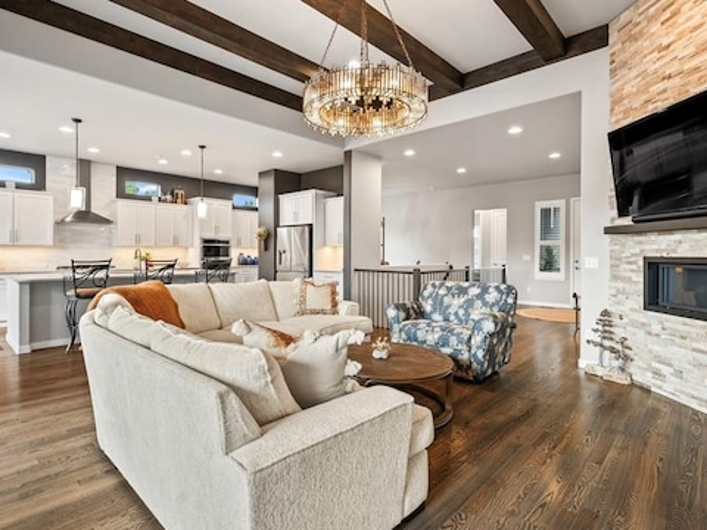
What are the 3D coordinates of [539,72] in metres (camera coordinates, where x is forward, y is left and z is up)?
(4.53, -2.06, 2.16)

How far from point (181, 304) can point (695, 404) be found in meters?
4.48

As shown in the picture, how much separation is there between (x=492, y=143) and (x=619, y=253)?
2.85 metres

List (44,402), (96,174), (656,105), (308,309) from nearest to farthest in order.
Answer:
(44,402) → (656,105) → (308,309) → (96,174)

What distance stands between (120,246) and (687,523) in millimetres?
8491

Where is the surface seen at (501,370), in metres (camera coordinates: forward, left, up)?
(4.30, -1.52, -1.10)

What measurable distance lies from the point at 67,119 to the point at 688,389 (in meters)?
7.17

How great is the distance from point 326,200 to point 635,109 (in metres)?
4.74

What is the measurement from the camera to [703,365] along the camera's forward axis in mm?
3324

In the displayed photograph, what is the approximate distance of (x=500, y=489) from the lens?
217cm

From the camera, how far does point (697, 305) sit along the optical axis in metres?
3.43

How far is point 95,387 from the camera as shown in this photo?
7.09 feet

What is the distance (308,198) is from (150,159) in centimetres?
300

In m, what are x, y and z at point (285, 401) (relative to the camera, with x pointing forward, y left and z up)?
(1.49, 0.27, -0.51)

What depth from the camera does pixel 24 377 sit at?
143 inches

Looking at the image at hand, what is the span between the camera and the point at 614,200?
4.09 meters

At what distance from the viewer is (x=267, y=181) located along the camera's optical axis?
8.00 m

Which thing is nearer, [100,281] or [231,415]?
[231,415]

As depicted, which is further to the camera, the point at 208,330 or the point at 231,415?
the point at 208,330

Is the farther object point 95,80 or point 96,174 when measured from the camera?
point 96,174

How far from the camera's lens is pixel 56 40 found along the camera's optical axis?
3.37 metres

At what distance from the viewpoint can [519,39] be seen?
14.0ft

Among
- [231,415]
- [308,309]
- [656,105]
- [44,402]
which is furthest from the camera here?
[308,309]
